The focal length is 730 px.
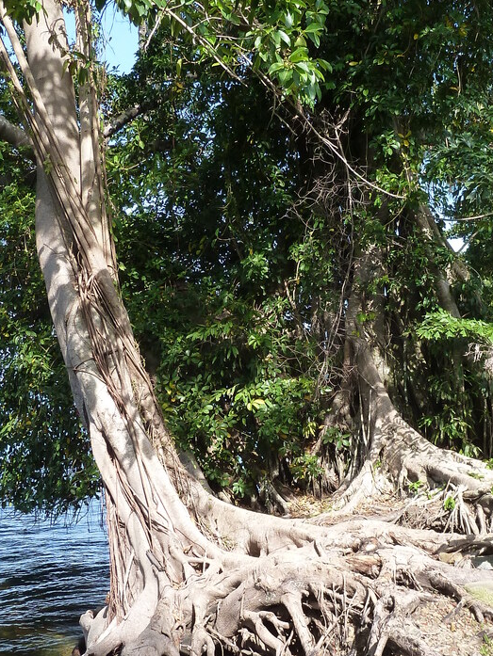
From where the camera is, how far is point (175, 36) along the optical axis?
7.71m

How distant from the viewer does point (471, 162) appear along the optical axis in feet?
27.0

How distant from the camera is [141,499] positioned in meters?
6.52

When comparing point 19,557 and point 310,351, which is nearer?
point 310,351

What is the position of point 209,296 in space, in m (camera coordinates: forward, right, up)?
(9.51, -0.47, 0.40)

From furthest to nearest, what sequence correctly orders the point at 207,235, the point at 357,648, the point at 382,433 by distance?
the point at 207,235 → the point at 382,433 → the point at 357,648

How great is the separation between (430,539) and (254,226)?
5.09 meters

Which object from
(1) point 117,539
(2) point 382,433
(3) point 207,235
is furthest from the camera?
(3) point 207,235

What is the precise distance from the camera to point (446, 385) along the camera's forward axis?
31.0ft

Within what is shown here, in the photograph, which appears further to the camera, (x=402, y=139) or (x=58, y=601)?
(x=58, y=601)

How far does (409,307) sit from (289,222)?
2012 millimetres

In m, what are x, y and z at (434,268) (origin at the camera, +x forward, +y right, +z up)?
(9.33, 2.42, 0.76)

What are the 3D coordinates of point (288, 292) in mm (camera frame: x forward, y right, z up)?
(9702, 571, 464)

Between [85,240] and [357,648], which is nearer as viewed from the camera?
[357,648]

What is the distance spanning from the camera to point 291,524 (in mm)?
6821

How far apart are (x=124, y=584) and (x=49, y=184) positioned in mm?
3846

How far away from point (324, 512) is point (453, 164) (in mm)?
4397

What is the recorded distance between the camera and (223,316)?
942 centimetres

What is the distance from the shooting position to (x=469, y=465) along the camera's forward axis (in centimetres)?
782

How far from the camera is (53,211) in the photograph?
7271mm

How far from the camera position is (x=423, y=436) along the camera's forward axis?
31.4 ft

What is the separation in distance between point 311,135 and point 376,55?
141 cm

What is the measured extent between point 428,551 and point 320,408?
3.49 m
